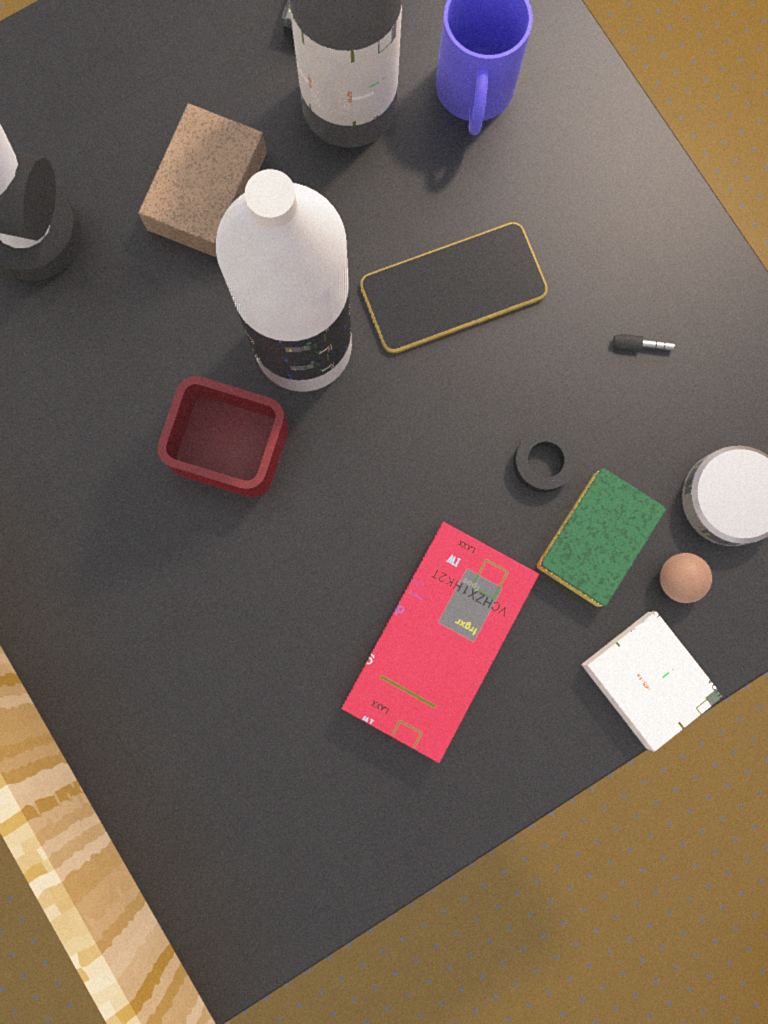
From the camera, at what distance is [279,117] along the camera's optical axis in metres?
0.936

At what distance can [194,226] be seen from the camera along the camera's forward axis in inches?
34.72

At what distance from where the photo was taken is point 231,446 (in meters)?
0.895

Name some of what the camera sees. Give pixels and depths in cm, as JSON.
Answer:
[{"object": "bin", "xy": [223, 436], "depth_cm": 89.6}, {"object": "box", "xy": [201, 177], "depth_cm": 88.7}]

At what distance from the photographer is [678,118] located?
188.8cm

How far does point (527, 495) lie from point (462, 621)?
0.133m

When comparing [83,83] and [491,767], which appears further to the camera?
[83,83]

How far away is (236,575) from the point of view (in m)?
0.884

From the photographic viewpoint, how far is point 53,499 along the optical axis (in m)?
0.889

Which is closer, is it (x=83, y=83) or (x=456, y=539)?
(x=456, y=539)

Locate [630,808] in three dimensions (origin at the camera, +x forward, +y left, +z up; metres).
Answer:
(1.731, -0.423, -0.508)

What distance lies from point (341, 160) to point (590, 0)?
125.1cm

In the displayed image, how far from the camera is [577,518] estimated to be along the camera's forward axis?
2.844 ft

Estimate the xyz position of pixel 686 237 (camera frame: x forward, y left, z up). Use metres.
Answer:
(0.928, -0.278, 0.252)

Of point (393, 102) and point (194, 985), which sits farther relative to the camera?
point (393, 102)

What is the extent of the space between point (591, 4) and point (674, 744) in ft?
4.521

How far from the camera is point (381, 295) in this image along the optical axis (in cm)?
90.8

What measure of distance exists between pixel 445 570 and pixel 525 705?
140mm
